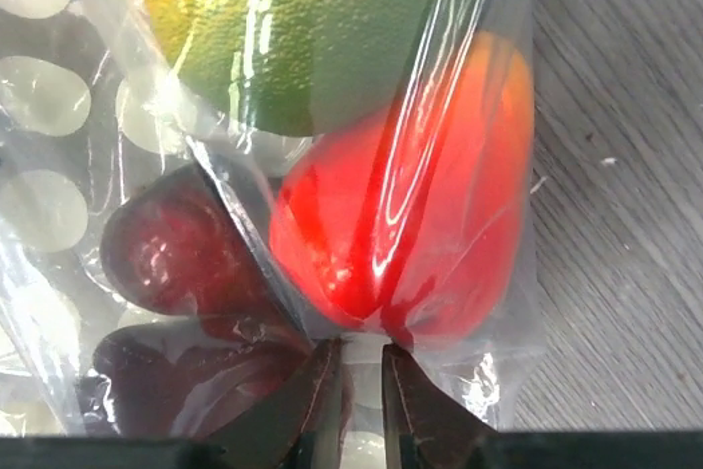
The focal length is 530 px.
in the photo, which way should the gripper shift sideways to get in line with the bag at (170, 272)?
=> left
On the image's horizontal axis, does the bag at (170, 272) fall left or right of the red fruit at (397, 223)?
=> left
